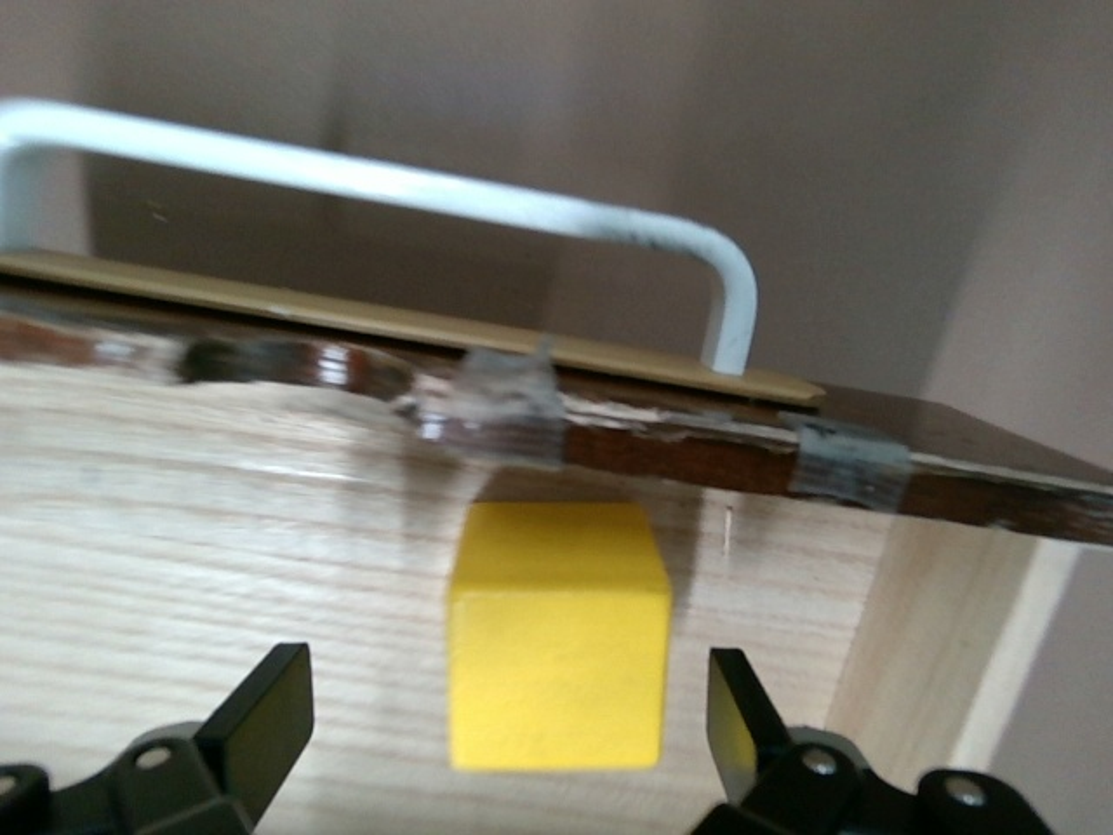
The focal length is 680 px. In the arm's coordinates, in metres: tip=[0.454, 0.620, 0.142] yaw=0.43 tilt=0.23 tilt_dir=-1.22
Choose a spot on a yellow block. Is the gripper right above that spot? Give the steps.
Yellow block: at (557, 637)
Going straight down, the gripper lands at: (516, 665)
Error right in the picture ≈ 0.010 m
Error up in the picture ≈ 0.016 m
Picture right, in the arm's axes = (cos(yaw), sin(yaw)) = (cos(0.43), sin(0.43)) = (0.909, 0.417)
Picture up, in the arm's axes = (-sin(yaw), cos(yaw)) = (-0.417, 0.909)
Move = error right · picture right + error up · picture up = 0.010 · (0.909, 0.417) + 0.016 · (-0.417, 0.909) = (0.002, 0.019) m
Target = tip + move = (0.454, 0.620) + (0.002, 0.019) = (0.456, 0.639) m
Distance to move = √(0.002² + 0.019²) = 0.019 m
Lined up (within 0.02 m)? 0.019 < 0.02, so yes
